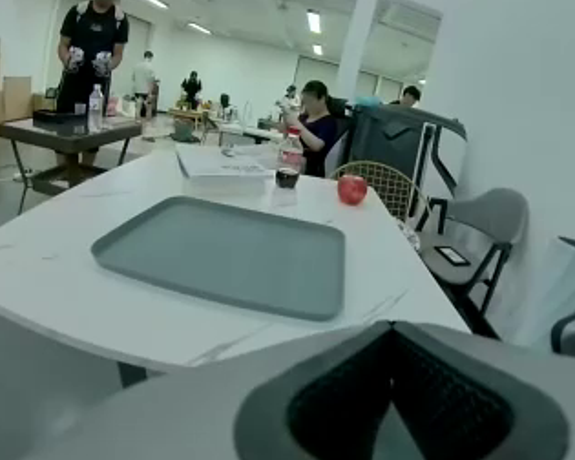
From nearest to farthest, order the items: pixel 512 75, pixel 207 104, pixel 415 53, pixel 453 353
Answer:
pixel 453 353 < pixel 512 75 < pixel 415 53 < pixel 207 104

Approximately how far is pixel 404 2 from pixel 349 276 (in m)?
3.27

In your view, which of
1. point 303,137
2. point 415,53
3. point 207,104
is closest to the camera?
point 303,137

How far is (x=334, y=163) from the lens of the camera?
2110 mm

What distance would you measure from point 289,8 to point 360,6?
2.09 meters

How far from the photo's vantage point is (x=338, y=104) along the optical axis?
77.87 inches

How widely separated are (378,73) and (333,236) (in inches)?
185.50

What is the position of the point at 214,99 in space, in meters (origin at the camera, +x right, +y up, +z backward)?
(-1.466, 2.352, -4.987)

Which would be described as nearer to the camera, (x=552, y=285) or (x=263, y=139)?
(x=552, y=285)

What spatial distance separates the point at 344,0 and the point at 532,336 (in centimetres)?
440.6

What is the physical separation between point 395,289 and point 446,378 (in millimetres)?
339

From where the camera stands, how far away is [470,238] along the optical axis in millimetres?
1427

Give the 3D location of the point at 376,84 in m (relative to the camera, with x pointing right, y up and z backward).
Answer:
(1.427, 2.521, -4.176)

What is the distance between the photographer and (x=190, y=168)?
60.2 cm

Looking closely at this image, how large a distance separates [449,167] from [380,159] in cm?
44.0

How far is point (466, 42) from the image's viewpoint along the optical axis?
1.59 m

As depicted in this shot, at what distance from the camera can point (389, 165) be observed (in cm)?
137.6

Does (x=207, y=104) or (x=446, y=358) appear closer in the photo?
(x=446, y=358)

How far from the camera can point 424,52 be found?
354.2cm

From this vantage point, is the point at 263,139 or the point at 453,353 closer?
the point at 453,353

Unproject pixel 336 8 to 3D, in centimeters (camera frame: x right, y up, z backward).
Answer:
(52.0, 335.9, -339.3)

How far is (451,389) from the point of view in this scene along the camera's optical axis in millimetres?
64

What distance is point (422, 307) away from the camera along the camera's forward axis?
34.6 cm
